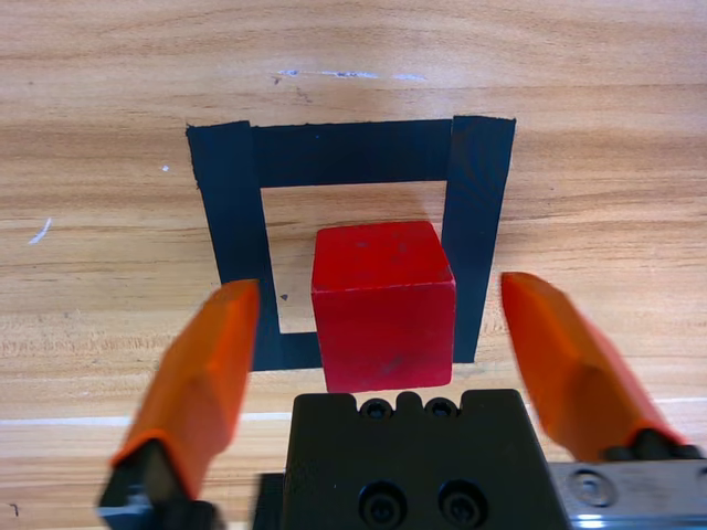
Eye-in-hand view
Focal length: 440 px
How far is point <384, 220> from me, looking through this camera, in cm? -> 15.2 cm, roughly.
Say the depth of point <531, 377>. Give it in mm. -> 121 mm from the camera.
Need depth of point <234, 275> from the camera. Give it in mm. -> It's 162 mm away.
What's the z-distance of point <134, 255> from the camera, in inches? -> 6.2 in or so.
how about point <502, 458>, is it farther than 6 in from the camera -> No.
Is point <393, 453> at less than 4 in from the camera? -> Yes.
